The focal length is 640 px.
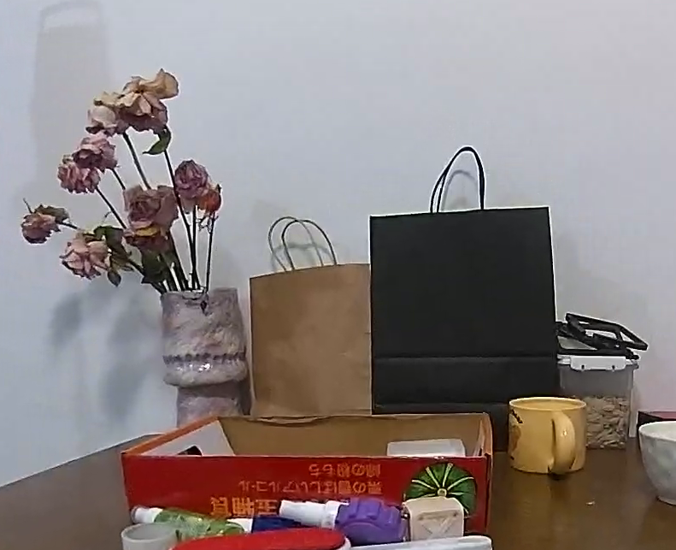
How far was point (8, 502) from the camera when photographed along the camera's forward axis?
636mm

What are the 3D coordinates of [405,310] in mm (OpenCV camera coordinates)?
(93, 48, 876)

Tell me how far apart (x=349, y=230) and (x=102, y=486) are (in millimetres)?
540

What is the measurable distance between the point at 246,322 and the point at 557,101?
2.024ft

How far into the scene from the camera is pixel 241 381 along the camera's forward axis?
3.264 feet

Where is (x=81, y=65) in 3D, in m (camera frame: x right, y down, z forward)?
(-0.505, -0.454, 1.187)

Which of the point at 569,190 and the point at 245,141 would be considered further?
the point at 245,141

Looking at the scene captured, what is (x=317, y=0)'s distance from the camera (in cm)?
104.9

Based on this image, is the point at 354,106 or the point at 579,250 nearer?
the point at 579,250

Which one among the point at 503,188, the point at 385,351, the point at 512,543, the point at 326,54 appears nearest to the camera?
the point at 512,543

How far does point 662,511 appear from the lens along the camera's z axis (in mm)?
512

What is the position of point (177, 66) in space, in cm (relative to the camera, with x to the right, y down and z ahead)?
(-28.6, -40.0, 112.0)

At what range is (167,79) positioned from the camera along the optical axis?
2.629ft

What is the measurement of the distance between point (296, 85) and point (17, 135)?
0.63m

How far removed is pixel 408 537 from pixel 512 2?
2.822 feet

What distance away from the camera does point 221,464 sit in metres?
0.53

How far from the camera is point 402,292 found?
880 mm

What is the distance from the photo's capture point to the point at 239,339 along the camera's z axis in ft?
3.25

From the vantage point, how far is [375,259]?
35.32 inches

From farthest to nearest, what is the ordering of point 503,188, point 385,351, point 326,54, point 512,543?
point 326,54 → point 503,188 → point 385,351 → point 512,543

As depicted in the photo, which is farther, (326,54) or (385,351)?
(326,54)

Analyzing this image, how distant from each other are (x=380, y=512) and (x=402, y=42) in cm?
79.8

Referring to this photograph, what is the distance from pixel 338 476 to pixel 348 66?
73.5cm
